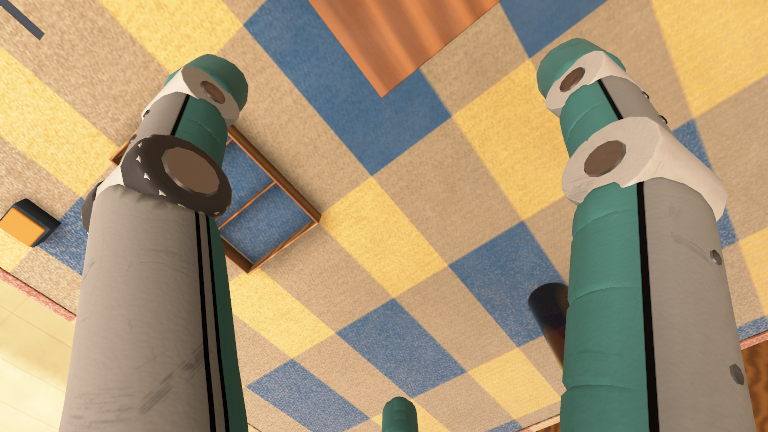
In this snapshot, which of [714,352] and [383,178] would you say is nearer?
[714,352]

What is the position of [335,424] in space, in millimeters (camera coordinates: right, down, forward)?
(-98, 421, 694)

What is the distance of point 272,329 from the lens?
57.3 centimetres

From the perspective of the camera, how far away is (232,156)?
0.434 metres

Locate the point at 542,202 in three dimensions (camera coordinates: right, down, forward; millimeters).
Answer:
(213, -18, 462)

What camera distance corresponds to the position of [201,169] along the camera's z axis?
64mm

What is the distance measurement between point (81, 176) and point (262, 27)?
314mm

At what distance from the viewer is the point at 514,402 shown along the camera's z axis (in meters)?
0.659

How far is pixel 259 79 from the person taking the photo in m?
0.391

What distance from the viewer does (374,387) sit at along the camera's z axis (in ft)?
2.101

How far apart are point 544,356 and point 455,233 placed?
1.004 feet

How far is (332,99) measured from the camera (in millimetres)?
401

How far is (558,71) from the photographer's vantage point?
90 millimetres

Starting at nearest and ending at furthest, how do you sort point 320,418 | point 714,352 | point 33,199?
point 714,352 → point 33,199 → point 320,418

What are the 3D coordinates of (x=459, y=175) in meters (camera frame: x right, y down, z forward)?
(0.097, -0.052, 0.444)

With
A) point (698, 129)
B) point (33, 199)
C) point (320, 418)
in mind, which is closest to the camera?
point (698, 129)

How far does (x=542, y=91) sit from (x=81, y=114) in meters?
0.519

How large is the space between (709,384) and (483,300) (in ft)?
1.746

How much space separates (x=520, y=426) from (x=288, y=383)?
1.542 feet

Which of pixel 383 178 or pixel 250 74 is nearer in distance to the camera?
pixel 250 74

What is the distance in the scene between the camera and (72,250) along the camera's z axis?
50.1 cm

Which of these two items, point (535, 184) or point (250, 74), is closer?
point (250, 74)

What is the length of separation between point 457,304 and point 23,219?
61.3 centimetres
